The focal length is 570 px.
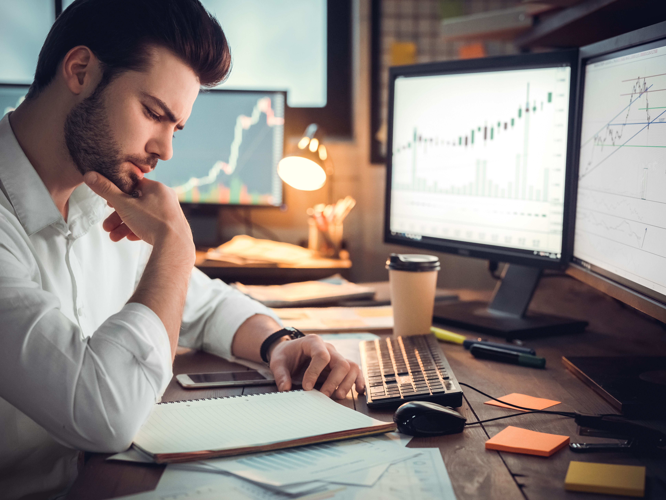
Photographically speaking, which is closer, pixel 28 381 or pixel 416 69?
pixel 28 381

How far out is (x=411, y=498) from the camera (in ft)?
1.67

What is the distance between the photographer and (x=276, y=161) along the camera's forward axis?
6.46 ft

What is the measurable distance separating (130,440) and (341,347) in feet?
1.49

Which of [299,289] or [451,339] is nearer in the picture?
[451,339]

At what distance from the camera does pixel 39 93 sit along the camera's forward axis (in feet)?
2.86

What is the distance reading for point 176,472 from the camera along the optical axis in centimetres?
55

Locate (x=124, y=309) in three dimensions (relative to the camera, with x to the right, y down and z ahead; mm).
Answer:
(-238, 68, 655)

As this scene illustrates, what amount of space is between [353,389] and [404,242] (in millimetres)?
658

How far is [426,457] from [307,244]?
61.2 inches

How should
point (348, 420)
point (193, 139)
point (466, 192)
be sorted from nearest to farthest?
1. point (348, 420)
2. point (466, 192)
3. point (193, 139)

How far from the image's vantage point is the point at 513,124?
3.76 ft

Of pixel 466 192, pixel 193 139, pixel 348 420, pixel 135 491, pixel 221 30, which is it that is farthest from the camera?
pixel 193 139

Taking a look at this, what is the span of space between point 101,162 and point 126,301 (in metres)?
0.23

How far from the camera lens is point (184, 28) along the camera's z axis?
0.86 meters

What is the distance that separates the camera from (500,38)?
1.64m

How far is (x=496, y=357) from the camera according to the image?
935 millimetres

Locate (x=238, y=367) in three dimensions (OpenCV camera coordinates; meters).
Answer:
(-0.15, 0.19, 0.90)

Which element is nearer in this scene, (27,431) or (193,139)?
(27,431)

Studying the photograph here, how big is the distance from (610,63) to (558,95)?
5.9 inches

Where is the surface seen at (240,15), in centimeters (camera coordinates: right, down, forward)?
(-35, -89, 217)

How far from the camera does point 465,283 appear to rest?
6.85 ft

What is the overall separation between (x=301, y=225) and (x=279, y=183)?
270 mm
